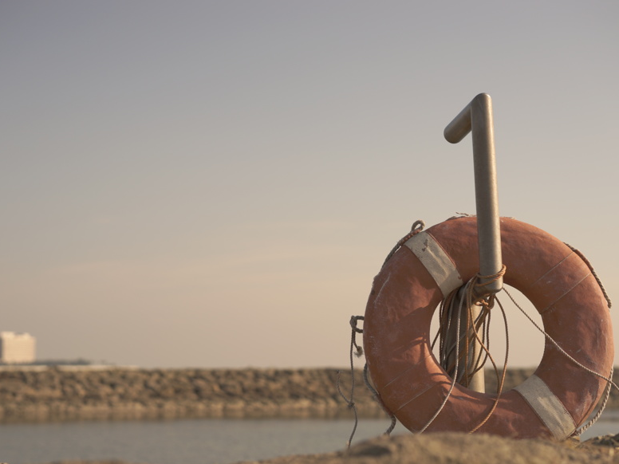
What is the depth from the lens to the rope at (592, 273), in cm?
389.8
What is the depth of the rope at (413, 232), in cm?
396.7
